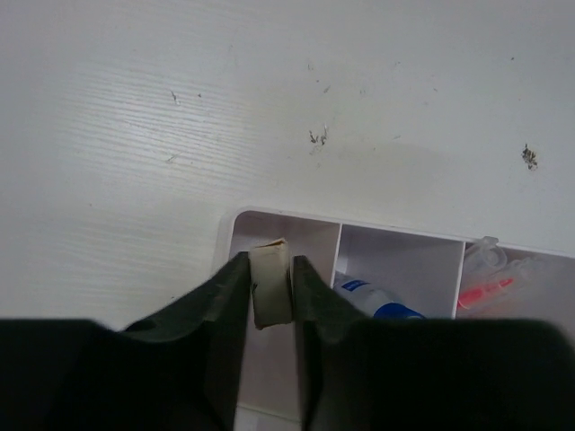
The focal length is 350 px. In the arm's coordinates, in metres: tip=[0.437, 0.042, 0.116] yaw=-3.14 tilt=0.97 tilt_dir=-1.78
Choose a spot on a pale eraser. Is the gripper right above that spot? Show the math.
Pale eraser: pixel (270, 258)
Where the gripper would land: (270, 260)
Gap right in the image ≈ -0.004 m
Gap up in the image ≈ 0.002 m
Image right, in the arm's axes = (cos(yaw), sin(yaw)) = (cos(-3.14), sin(-3.14)) = (-1.000, -0.002)
Image up, in the arm's axes = (-sin(yaw), cos(yaw)) = (0.002, -1.000)
Move = gap right × image right + gap up × image up = -0.004 × (-1.000, -0.002) + 0.002 × (0.002, -1.000) = (0.004, -0.002) m
Goal = tip + move = (0.437, 0.042) + (0.004, -0.002) = (0.441, 0.040) m
Distance to move = √(0.004² + (-0.002)²) = 0.004 m
Lined up (within 0.02 m)? 0.004 < 0.02, so yes
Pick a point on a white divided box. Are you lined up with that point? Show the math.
White divided box: pixel (418, 265)
Where the gripper would land: (270, 260)
Gap right in the image ≈ 0.079 m
Gap up in the image ≈ -0.003 m
Image right, in the arm's axes = (cos(yaw), sin(yaw)) = (cos(-3.14), sin(-3.14)) = (-1.000, -0.002)
Image up, in the arm's axes = (-sin(yaw), cos(yaw)) = (0.002, -1.000)
Move = gap right × image right + gap up × image up = 0.079 × (-1.000, -0.002) + (-0.003) × (0.002, -1.000) = (-0.079, 0.003) m
Goal = tip + move = (0.437, 0.042) + (-0.079, 0.003) = (0.358, 0.045) m
Distance to move = √((-0.079)² + 0.003²) = 0.079 m
Lined up (within 0.02 m)? 0.079 ≥ 0.02, so no
